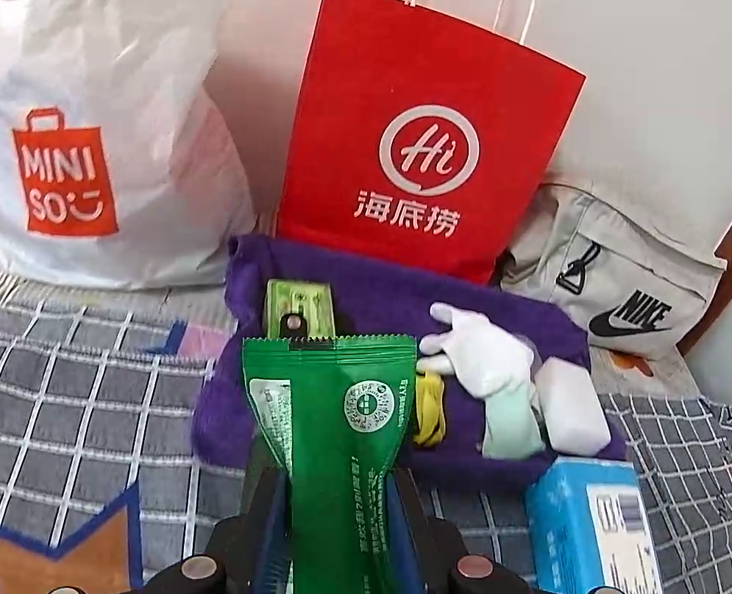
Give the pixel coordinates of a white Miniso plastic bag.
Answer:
[98, 115]

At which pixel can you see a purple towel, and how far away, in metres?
(386, 290), 0.435 metres

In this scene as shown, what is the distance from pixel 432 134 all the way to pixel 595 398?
0.264 m

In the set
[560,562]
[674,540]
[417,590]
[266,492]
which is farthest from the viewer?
[674,540]

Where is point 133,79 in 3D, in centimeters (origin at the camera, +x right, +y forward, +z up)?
(-13.7, 22.8, 13.9)

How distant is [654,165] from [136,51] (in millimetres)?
611

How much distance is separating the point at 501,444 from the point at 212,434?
21.8 centimetres

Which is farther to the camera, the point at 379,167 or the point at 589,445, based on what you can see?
the point at 379,167

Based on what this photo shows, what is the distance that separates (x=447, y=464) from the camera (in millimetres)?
288

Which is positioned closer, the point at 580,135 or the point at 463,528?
the point at 463,528

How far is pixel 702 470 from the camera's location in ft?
1.354

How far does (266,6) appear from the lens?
1.201 feet

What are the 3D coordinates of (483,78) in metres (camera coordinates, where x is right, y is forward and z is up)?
(0.096, 0.328, 0.179)

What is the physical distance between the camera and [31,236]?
29.3cm

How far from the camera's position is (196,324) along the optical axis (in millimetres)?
358

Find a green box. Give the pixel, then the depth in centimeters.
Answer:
(301, 303), 36.9 centimeters

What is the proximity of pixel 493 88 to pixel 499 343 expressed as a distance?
208 millimetres

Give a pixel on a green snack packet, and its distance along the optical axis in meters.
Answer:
(342, 534), 0.105 meters

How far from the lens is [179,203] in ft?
0.989

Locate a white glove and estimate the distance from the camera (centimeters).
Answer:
(482,351), 34.8 centimeters

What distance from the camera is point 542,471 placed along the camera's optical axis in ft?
1.000

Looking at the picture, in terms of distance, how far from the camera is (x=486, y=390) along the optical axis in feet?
1.135

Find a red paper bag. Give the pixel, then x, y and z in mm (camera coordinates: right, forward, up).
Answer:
(415, 129), at (42, 356, 139)
